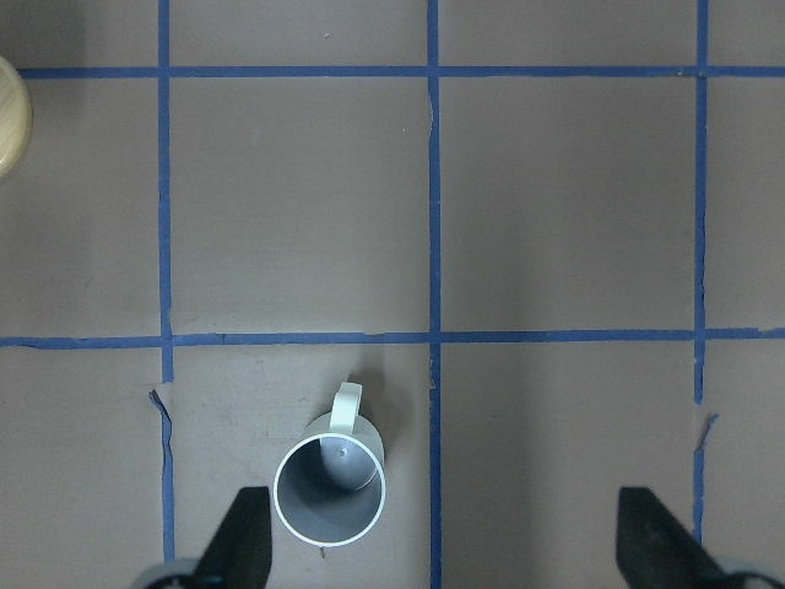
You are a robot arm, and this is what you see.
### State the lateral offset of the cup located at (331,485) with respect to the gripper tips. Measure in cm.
About 7 cm to the left, I think.

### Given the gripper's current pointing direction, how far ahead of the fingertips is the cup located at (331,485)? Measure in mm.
332 mm ahead.

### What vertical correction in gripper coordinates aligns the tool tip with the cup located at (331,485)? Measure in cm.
It's 15 cm down in the gripper's frame.

